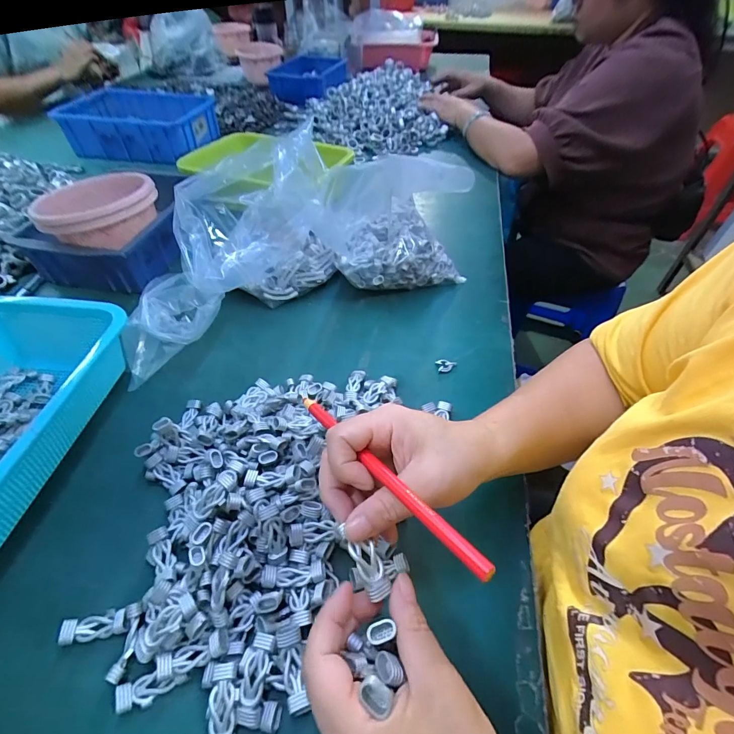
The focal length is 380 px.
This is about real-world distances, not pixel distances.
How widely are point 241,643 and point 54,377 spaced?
35.3 centimetres

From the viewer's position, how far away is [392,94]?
0.795 metres

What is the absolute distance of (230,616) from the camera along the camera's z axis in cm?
26.4

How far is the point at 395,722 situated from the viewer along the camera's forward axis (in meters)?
0.165

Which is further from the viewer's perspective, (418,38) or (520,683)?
(418,38)

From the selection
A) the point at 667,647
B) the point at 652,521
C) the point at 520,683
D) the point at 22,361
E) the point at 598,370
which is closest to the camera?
the point at 667,647

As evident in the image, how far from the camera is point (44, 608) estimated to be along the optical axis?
288mm

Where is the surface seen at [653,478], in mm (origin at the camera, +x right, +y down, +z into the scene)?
(143, 56, 191)

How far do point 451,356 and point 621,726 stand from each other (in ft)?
1.080

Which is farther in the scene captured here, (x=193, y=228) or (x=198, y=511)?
(x=193, y=228)

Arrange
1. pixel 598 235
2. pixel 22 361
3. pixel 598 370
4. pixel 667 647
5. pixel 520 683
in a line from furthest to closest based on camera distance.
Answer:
pixel 598 235, pixel 22 361, pixel 598 370, pixel 520 683, pixel 667 647

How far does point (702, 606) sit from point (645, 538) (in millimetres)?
35

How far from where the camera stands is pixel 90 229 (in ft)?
1.575

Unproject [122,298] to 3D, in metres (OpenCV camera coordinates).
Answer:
(-0.348, -0.097, 0.541)

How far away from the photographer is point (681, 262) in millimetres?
1401

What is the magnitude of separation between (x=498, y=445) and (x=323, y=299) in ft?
1.108

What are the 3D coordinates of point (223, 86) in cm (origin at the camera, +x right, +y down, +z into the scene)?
(-45.4, -89.0, 120.9)

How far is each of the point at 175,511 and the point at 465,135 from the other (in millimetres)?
828

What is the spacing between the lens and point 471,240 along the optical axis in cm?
60.3

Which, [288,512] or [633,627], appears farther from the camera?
[288,512]

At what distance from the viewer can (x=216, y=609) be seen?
257 millimetres

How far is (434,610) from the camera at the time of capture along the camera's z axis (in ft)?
0.922

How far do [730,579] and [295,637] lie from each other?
0.234 meters
